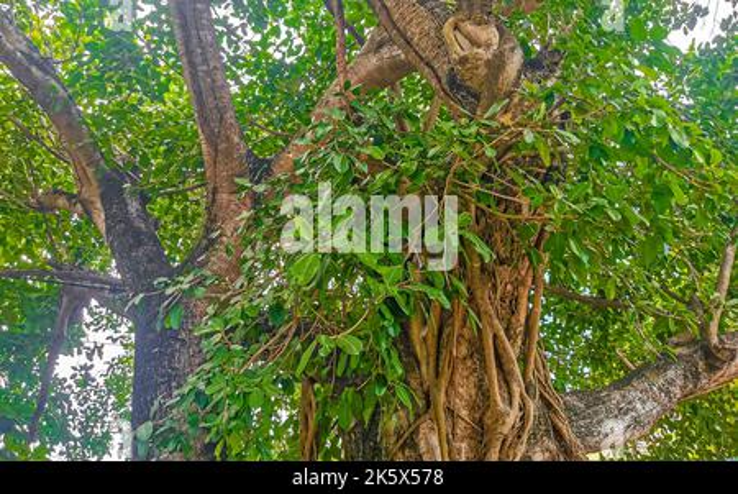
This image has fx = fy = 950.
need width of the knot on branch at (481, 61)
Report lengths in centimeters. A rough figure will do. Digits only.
28

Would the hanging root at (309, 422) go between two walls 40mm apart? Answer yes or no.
No

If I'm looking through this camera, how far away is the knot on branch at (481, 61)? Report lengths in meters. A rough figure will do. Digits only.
3.75

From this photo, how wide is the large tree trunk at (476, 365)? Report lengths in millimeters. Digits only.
659

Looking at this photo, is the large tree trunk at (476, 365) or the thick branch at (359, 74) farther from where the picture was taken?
thick branch

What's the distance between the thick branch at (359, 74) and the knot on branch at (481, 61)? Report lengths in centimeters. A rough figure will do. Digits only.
115

